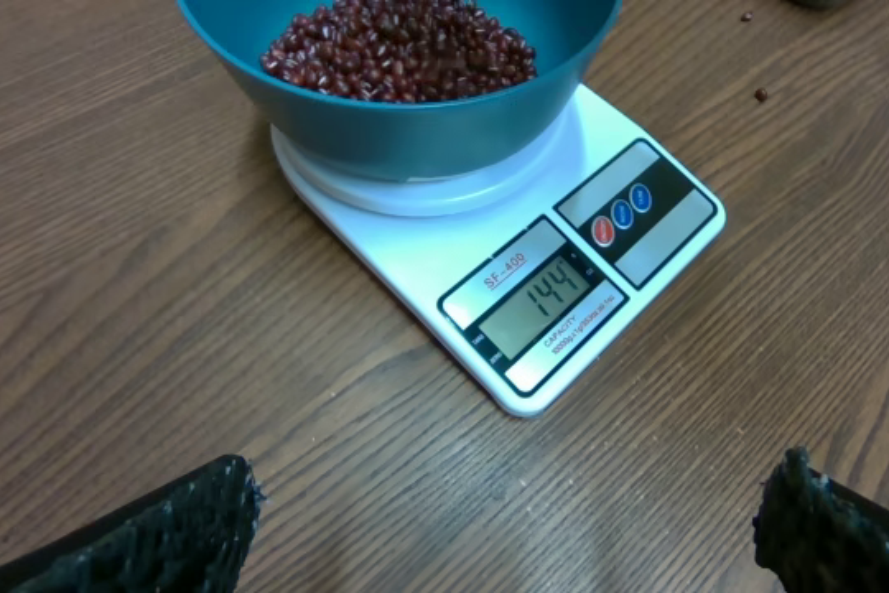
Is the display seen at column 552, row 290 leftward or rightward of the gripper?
For the display seen at column 552, row 290, it's right.
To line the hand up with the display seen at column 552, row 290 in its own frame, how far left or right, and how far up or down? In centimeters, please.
Move 1.5 cm to the right and 2.8 cm down.
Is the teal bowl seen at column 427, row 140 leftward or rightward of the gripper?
For the teal bowl seen at column 427, row 140, it's left.
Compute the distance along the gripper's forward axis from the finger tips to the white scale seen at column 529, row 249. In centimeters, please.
The white scale seen at column 529, row 249: 15.5 cm.
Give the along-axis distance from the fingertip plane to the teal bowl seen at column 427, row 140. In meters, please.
Roughly 0.118 m ahead of the tips.
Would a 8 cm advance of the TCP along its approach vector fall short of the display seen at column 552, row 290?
yes
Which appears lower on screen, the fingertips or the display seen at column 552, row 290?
The fingertips are lower in the image.
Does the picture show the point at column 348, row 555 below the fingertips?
Yes.
